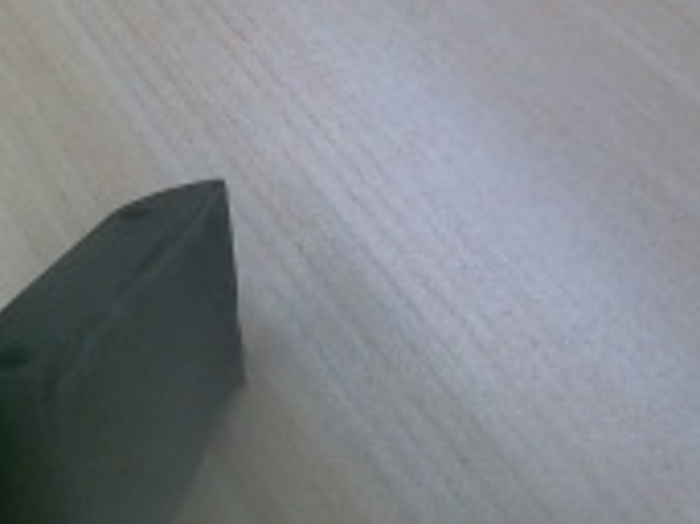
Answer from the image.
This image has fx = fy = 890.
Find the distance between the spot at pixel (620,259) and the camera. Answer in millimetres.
Roughly 109 mm
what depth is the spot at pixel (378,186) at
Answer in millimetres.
Roughly 118 mm
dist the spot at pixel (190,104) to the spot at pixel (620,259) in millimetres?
Roughly 63 mm
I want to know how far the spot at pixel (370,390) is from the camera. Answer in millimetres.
Roughly 107 mm
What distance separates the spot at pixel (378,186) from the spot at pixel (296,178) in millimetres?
Roughly 11 mm
